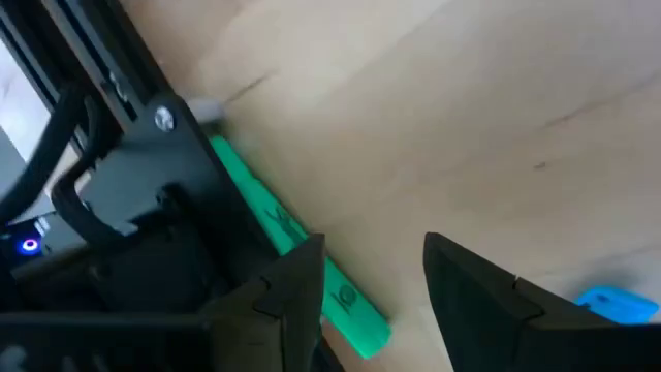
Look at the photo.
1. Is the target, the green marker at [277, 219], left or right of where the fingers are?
With respect to the fingers, the green marker at [277, 219] is located on the left.
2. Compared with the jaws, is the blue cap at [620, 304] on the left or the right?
From the hand's current position, the blue cap at [620, 304] is to the right.
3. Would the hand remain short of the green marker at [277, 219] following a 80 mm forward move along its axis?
no
